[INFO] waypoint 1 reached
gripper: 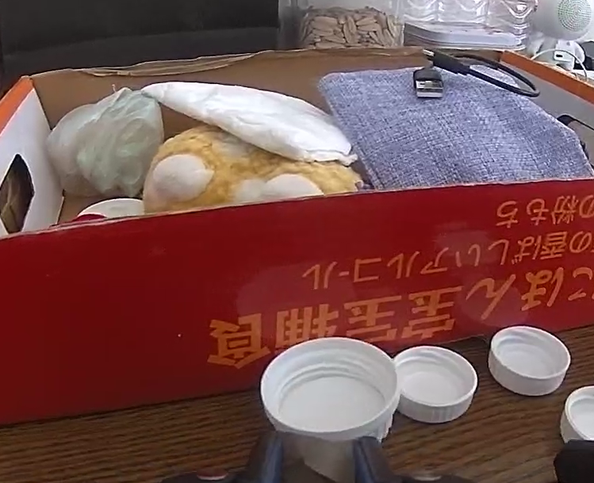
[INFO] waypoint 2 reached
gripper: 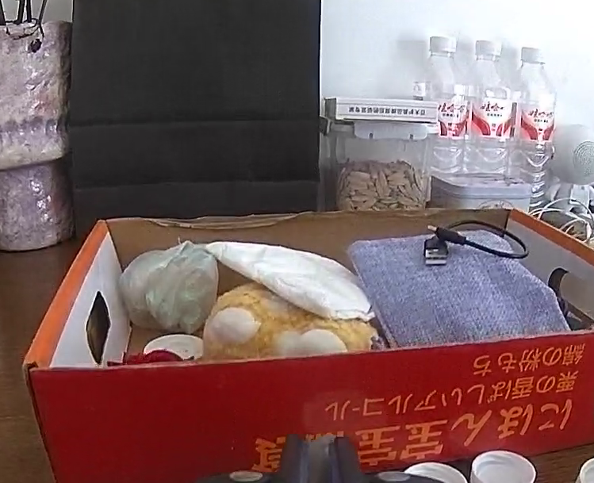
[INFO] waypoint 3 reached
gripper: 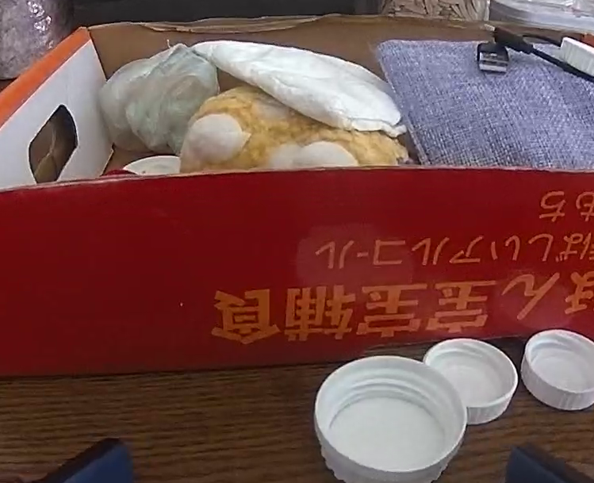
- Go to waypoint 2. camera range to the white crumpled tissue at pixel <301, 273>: 0.329 meters
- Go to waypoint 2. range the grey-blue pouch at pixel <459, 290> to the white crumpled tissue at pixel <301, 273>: 0.087 meters
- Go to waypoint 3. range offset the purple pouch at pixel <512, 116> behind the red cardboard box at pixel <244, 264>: 0.053 meters
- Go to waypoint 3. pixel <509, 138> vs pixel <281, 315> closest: Pixel <281, 315>
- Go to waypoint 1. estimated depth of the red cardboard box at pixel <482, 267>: 0.190 meters
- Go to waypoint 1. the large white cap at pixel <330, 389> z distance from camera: 0.162 meters
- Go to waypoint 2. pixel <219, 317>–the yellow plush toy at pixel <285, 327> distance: 0.034 meters
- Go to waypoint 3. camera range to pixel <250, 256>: 0.158 meters
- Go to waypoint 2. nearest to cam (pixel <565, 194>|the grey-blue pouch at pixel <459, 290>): The grey-blue pouch at pixel <459, 290>
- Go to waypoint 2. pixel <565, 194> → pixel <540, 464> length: 0.556 meters
